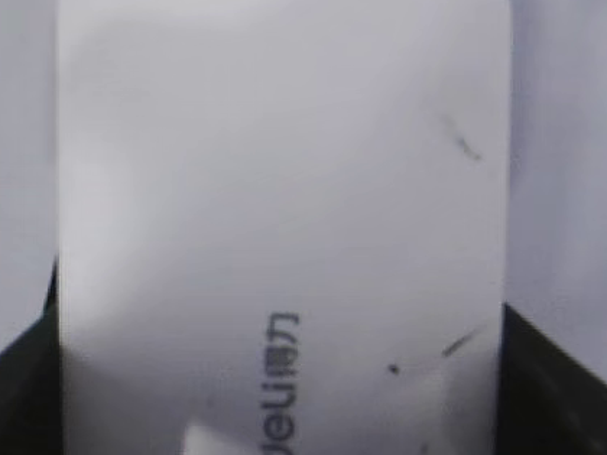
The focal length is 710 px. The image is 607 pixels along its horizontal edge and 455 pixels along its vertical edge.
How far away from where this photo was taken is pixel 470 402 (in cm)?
10.0

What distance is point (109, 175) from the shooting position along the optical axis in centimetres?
9.5

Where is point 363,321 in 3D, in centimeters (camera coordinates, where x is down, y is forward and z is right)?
(1.3, 9.8, 0.8)

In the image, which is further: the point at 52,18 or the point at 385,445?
the point at 52,18

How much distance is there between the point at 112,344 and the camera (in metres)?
0.097

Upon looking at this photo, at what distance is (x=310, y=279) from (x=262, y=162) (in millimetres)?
17

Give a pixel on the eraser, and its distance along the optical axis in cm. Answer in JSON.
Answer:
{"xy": [281, 247], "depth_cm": 9.6}

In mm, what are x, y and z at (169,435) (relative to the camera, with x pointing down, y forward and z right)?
(28, 99, -18)

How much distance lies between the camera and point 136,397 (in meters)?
0.098

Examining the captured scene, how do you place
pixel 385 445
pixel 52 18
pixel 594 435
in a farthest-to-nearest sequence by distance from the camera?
pixel 52 18
pixel 385 445
pixel 594 435

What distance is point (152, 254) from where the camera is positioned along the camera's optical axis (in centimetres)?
9.6

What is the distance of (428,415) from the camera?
100 millimetres

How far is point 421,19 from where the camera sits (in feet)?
0.307

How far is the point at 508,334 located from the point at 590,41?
68mm

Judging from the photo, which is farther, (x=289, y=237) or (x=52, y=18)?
(x=52, y=18)

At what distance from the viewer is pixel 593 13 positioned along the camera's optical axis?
13.7 centimetres

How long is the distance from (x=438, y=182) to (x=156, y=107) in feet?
0.129
